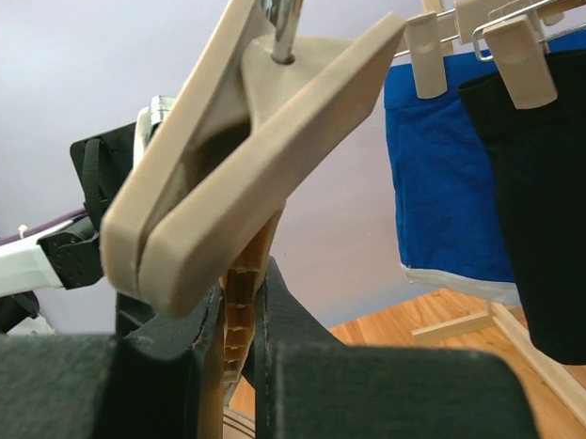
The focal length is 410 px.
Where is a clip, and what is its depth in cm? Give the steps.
Pixel: (421, 34)
Opposite edges: (419, 15), (431, 98)
Size in pixels = √((431 − 419)² + (98 − 15)²) = 84 px
True size ≈ 5.5 cm
Distance = focal length × true size ÷ size in pixels = 410 × 5.5 ÷ 84 = 26.8 cm
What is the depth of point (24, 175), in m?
0.732
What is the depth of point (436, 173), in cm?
30.4
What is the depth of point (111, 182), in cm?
31.8
